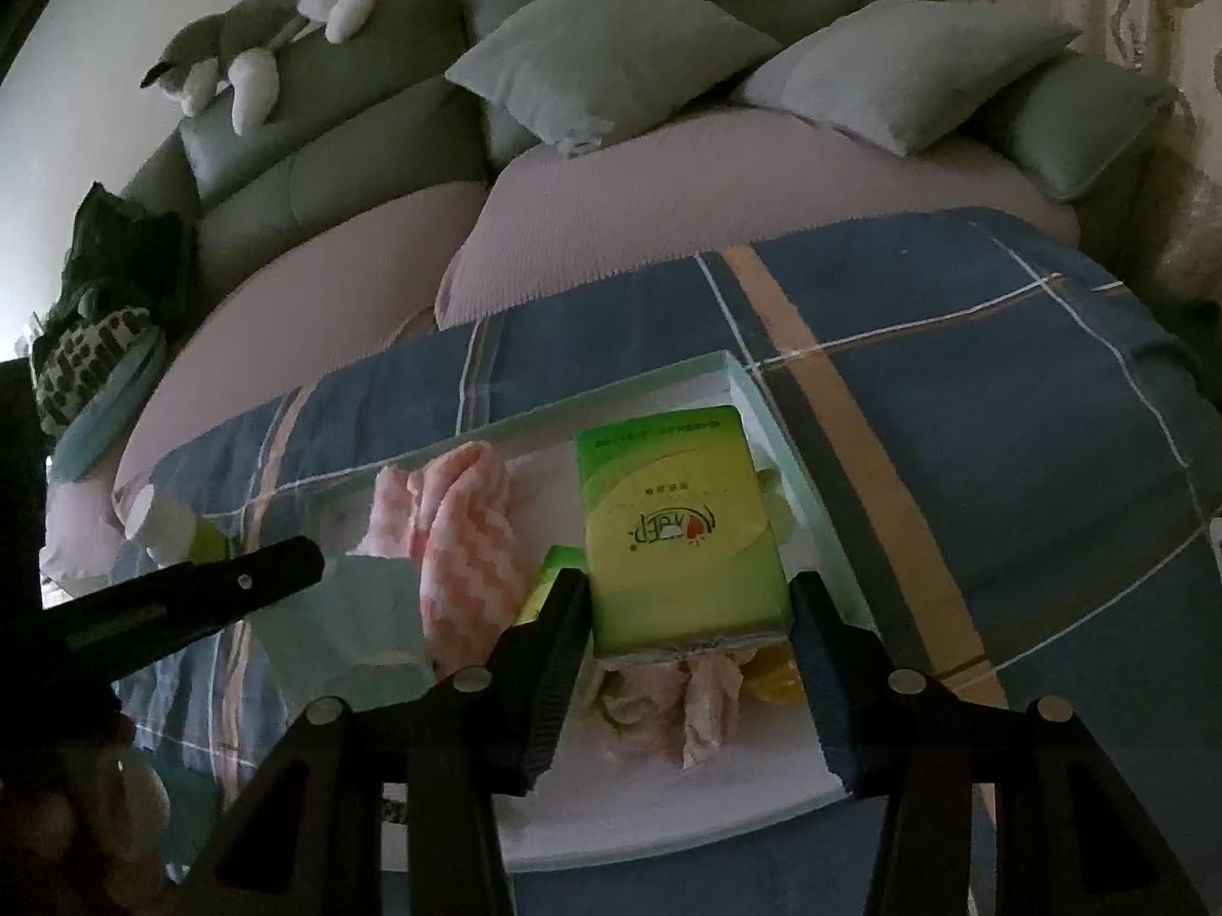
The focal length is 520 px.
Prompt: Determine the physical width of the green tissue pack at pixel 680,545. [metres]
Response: 0.041 metres.

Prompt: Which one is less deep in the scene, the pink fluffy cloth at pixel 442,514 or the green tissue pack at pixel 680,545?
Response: The green tissue pack.

